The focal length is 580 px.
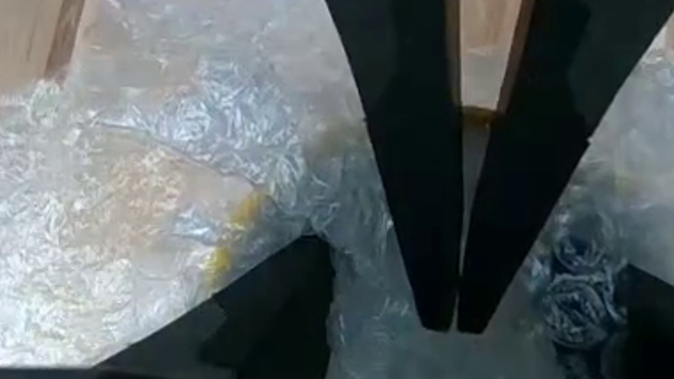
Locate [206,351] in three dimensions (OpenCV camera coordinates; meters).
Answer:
(-0.014, 0.017, 0.063)

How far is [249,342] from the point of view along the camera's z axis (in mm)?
65

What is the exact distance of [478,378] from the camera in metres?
0.107

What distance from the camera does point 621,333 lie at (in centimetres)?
7.5

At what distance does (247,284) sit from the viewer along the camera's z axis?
0.081 m

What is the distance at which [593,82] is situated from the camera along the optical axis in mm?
75

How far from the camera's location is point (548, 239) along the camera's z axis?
0.318 feet

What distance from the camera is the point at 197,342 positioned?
0.066m

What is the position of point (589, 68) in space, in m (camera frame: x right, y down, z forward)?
(0.034, -0.016, 0.074)

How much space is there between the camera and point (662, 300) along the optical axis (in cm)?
7.1

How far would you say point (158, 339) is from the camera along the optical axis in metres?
0.067
